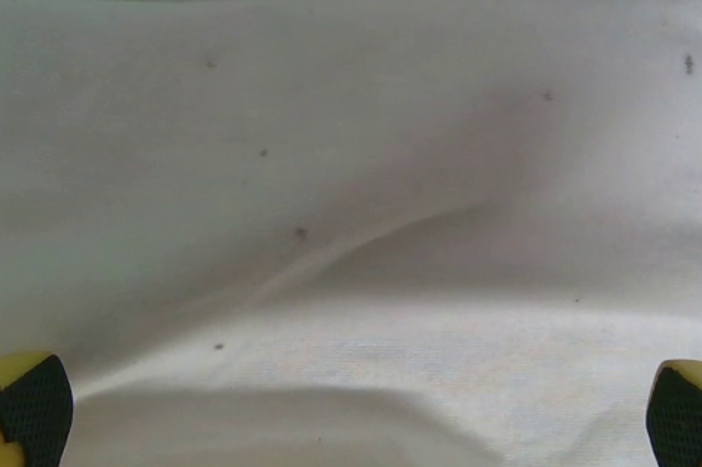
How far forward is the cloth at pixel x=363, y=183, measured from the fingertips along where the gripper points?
Approx. 4.3 centimetres.
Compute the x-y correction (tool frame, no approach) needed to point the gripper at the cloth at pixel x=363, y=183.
Right by 0.1 centimetres, up by 1.5 centimetres.
